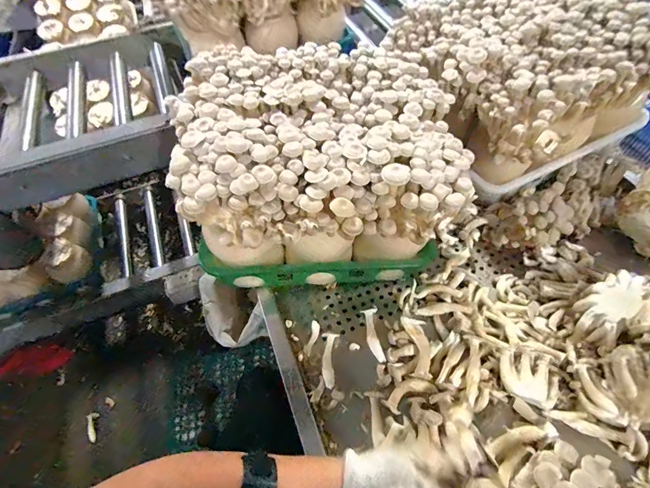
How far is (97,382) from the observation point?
1580 mm

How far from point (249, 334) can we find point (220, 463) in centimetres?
78.9

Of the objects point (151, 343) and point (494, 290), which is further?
point (151, 343)

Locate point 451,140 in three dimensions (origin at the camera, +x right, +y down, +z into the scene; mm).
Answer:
(205, -169, 588)

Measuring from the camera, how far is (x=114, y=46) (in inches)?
52.25

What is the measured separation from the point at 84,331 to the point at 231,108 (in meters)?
1.420

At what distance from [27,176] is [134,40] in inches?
28.14

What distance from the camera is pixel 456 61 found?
2.373 ft

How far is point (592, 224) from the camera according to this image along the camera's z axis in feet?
2.614

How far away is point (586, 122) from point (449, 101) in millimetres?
347

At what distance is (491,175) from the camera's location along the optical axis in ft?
2.666

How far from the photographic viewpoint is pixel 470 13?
833 mm

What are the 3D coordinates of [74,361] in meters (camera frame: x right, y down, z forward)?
(-1.088, 0.509, 1.572)

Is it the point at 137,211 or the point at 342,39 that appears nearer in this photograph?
the point at 342,39

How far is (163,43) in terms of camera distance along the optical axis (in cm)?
137.2

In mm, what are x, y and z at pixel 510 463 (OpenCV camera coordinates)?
(277, 328, 541)

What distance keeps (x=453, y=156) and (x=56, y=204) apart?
1.565 meters

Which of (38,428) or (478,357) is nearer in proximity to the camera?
(478,357)

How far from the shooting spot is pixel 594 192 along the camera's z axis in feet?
2.647

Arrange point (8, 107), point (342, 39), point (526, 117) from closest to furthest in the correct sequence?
point (526, 117)
point (342, 39)
point (8, 107)

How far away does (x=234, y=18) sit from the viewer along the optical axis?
0.796 m

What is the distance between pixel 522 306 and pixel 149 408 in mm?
1545

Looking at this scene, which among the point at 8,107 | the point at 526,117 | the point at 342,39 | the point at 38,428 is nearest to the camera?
the point at 526,117
